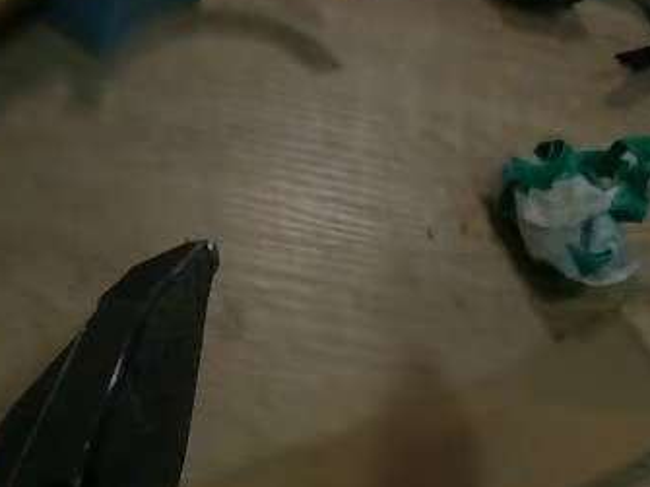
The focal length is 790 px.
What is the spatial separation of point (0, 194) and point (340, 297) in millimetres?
87

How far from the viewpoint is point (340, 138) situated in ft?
0.778

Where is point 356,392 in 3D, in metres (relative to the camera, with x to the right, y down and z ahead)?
(0.007, 0.034, 0.184)

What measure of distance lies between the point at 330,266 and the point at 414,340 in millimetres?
30

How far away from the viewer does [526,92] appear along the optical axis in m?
0.269

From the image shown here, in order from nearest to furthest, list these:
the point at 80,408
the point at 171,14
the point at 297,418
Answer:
the point at 80,408
the point at 297,418
the point at 171,14

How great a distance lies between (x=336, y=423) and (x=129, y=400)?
0.104 m

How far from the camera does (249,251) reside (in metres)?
0.207

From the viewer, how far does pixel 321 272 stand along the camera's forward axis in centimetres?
20.6

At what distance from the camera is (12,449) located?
72mm

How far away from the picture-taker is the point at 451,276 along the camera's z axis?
0.693 ft

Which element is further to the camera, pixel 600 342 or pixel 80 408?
pixel 600 342

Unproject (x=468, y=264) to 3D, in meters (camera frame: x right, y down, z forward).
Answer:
(0.039, 0.006, 0.215)

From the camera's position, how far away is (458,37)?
0.282 m

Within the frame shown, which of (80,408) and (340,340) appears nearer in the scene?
(80,408)

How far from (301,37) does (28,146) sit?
0.098m

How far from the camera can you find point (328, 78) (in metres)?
0.252

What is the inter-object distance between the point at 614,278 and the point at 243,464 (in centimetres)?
10.9

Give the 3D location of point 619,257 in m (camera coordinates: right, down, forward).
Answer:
(0.080, 0.004, 0.211)

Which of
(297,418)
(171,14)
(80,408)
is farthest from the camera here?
(171,14)

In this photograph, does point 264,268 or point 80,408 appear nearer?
point 80,408

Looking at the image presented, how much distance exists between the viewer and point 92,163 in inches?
8.25

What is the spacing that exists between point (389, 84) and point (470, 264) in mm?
75
